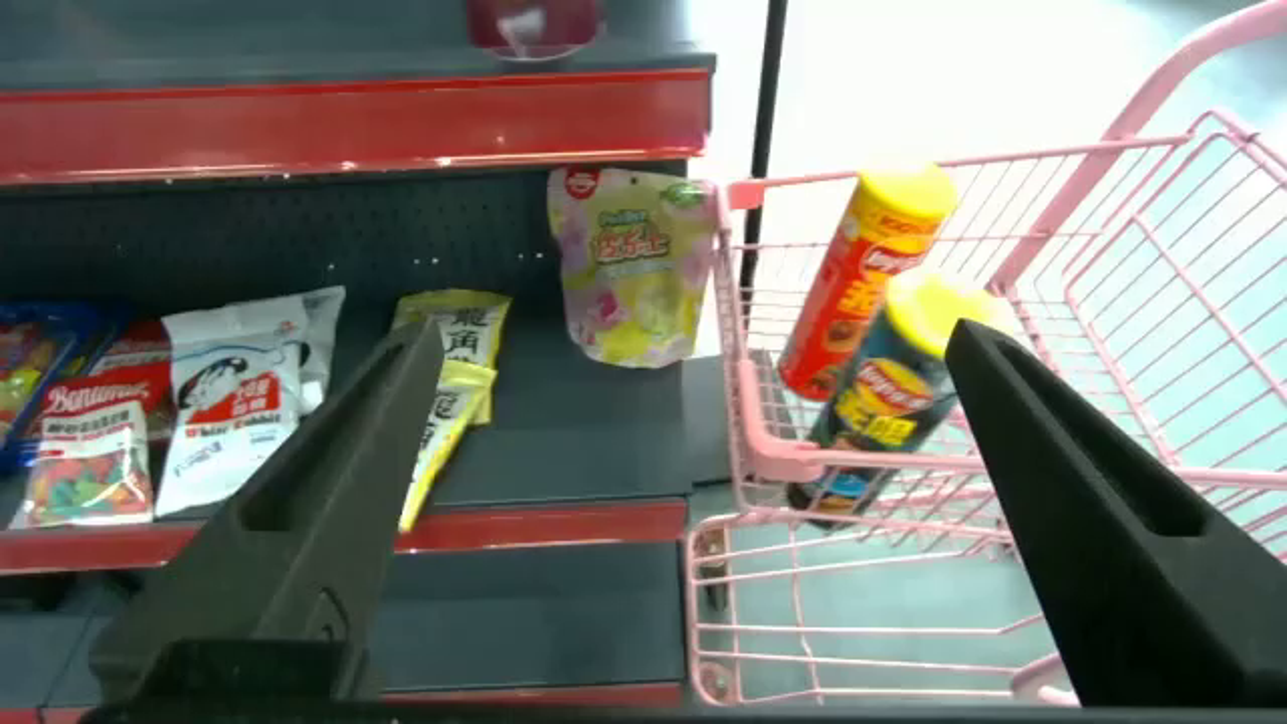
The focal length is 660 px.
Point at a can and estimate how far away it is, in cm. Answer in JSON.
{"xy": [899, 208], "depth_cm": 44.8}
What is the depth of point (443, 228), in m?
0.757
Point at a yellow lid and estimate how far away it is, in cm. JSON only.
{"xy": [932, 298], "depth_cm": 37.2}
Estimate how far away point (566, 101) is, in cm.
31.9
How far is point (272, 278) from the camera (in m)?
0.799
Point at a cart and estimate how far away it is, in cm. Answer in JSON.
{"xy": [789, 584], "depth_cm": 112.1}
